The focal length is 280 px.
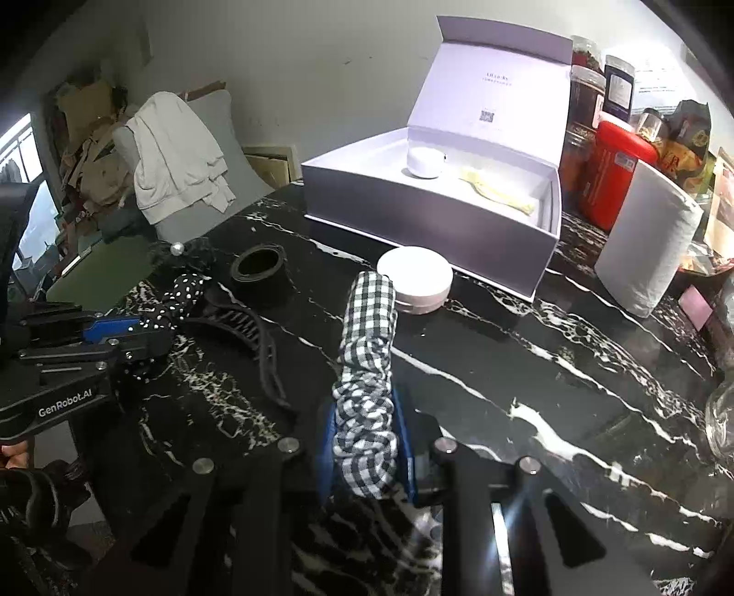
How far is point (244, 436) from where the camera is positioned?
0.427 feet

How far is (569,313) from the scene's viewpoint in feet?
0.589

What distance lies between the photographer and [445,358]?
0.160 metres

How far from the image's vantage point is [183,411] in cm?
13.7

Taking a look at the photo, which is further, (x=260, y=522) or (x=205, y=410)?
(x=205, y=410)

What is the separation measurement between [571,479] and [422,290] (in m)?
0.145

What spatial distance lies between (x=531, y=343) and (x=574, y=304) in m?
0.071

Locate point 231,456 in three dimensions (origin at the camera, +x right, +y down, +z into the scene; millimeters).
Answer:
(-69, 72, 122)

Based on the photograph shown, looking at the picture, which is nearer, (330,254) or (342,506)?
(342,506)

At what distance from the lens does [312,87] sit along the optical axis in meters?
0.607

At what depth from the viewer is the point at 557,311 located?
0.181 metres

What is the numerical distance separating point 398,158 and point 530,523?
0.416 m

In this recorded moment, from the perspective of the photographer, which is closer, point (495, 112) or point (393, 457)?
point (393, 457)

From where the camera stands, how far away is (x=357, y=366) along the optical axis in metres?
0.101

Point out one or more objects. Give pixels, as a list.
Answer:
- clear glass vessel [722, 421]

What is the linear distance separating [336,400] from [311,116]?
877 mm

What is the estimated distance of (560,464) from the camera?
0.110m

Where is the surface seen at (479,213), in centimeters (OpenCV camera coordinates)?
(7.7, -7.0, 16.9)
